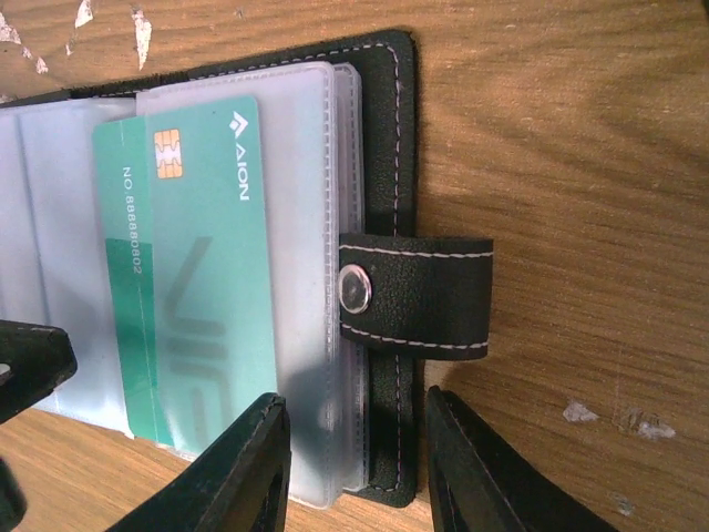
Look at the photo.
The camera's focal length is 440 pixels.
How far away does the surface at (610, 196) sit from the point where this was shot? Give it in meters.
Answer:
About 0.078 m
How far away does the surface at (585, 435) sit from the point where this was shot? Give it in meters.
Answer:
About 0.085 m
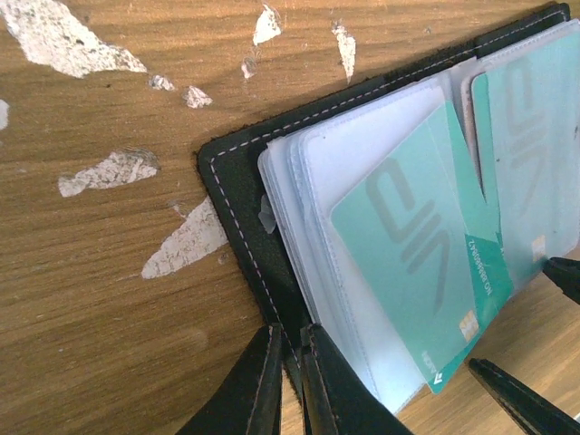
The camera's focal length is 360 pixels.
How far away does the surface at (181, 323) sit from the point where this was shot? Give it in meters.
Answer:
About 0.089 m
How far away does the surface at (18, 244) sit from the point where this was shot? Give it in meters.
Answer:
About 0.070 m
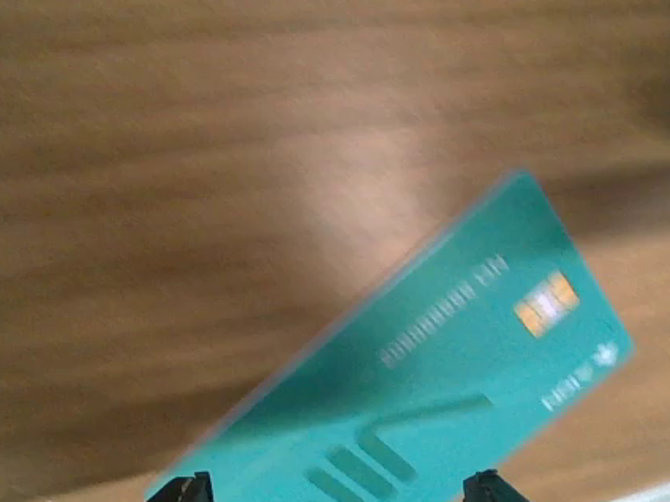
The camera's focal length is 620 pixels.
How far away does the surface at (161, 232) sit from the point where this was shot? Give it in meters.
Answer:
About 0.087 m
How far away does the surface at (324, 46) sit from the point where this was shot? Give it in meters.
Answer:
About 0.084 m
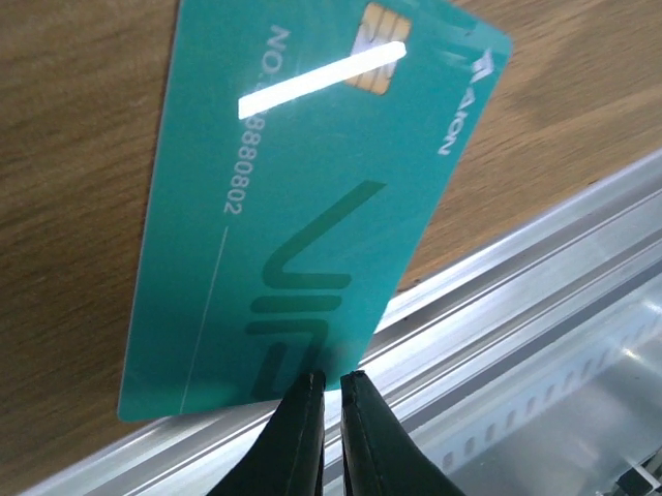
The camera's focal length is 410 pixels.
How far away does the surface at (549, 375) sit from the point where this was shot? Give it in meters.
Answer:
About 0.172 m
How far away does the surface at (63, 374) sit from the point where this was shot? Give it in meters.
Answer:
About 0.067 m
